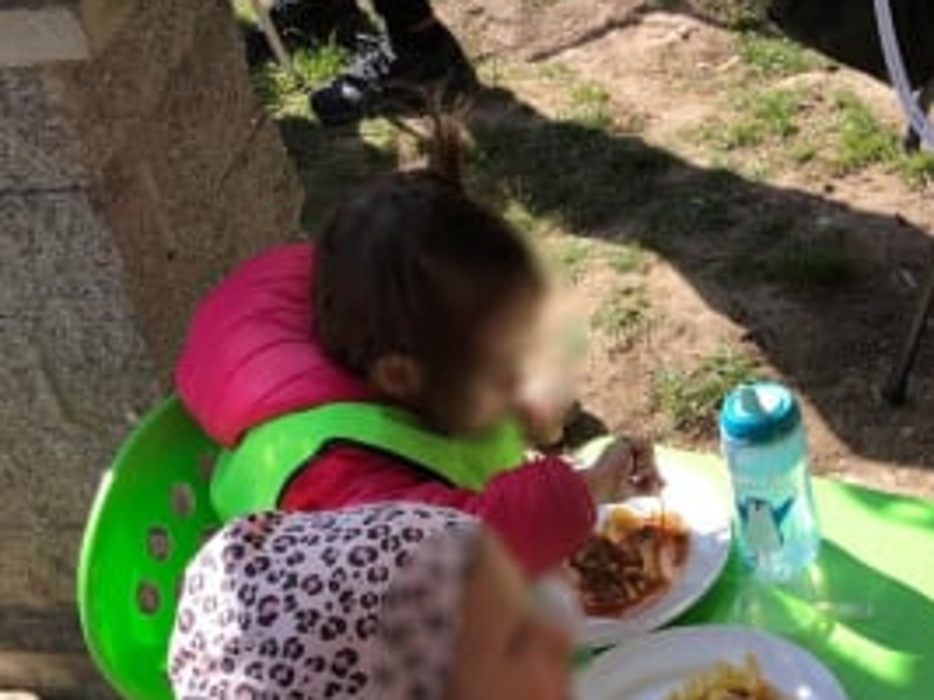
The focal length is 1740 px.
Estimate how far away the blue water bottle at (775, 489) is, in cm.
193.6
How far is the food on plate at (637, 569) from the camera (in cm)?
201.2
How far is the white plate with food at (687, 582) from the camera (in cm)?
200.6
